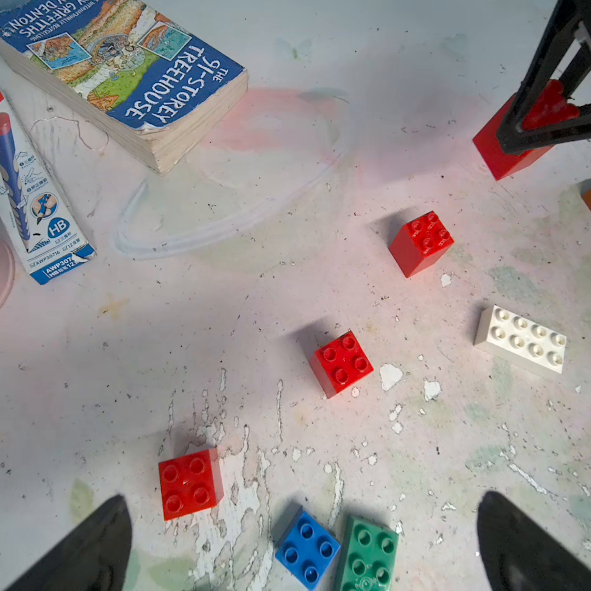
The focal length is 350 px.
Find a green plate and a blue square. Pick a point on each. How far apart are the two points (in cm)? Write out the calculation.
Green plate: at (369, 555), depth ≈ 23.1 cm
Blue square: at (306, 547), depth ≈ 22.9 cm
Difference in the image plane ≈ 4.2 cm
Depth difference = 23.1 - 22.9 = 0.2 cm
Straight-line distance = sqrt(difference in the image plane^2 + depth difference^2) = sqrt(4.2^2 + 0.2^2) = 4.2 cm
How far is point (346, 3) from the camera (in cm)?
41.8
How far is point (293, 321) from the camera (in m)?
0.293
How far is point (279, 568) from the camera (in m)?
0.239
